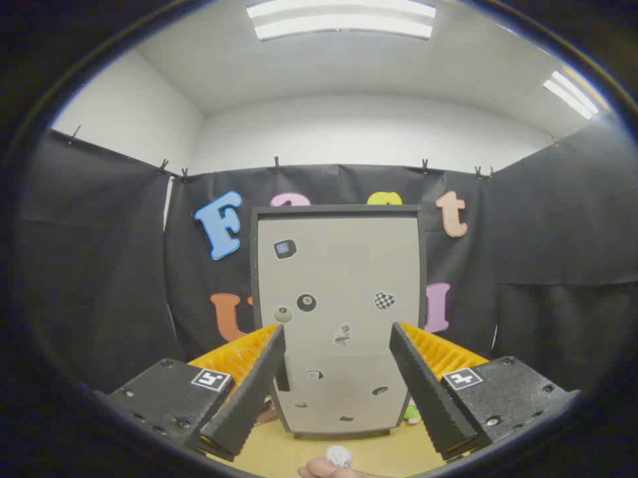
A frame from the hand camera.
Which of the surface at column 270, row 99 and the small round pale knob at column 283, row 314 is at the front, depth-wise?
Looks like the small round pale knob at column 283, row 314.
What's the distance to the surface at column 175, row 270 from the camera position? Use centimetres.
93.8 centimetres, roughly.
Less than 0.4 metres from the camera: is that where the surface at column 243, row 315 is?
No.
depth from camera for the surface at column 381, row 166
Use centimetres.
It's about 109.2 centimetres away.
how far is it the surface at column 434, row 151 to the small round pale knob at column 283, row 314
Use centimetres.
Roughly 159.1 centimetres in a straight line.
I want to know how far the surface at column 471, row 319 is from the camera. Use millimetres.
Looks like 904 millimetres.
